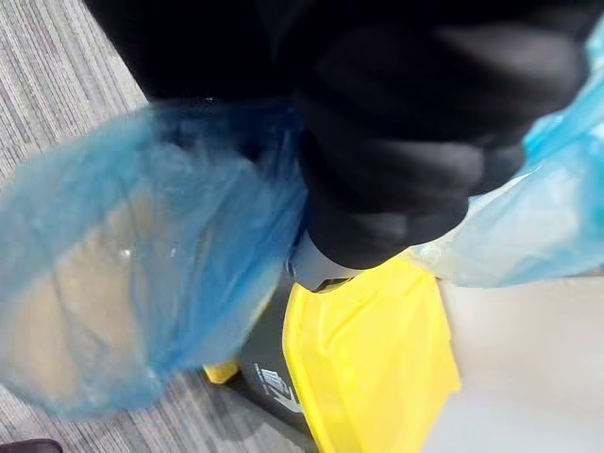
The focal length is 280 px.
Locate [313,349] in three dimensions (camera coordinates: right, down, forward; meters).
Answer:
(0.003, 0.123, 0.305)

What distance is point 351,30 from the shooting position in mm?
46

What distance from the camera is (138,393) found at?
12.6 centimetres

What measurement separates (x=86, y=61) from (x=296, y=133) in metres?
0.68

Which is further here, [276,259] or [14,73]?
[14,73]

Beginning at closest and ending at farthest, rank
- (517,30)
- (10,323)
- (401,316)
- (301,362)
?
(517,30) < (10,323) < (301,362) < (401,316)

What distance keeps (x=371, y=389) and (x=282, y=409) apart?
0.604 ft

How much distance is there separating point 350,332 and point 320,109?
0.32m

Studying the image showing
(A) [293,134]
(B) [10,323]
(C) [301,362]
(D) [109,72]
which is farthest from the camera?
(D) [109,72]

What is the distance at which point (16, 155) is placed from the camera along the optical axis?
0.47 metres

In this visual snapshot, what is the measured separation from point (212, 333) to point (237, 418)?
2.338ft

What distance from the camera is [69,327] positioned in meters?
0.12

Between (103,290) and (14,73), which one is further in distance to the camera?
(14,73)

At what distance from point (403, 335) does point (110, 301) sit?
386mm

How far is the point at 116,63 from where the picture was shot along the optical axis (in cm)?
56.9

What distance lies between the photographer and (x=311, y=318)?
0.31m

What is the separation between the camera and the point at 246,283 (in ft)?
0.39

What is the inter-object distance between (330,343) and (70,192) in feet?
0.88

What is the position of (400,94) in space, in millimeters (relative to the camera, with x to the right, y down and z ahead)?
(16, -24, 50)

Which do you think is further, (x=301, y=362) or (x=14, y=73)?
(x=14, y=73)

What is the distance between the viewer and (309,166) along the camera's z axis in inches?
2.97

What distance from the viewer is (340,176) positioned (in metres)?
0.07

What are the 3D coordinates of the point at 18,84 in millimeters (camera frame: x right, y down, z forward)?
(-490, -250, 471)
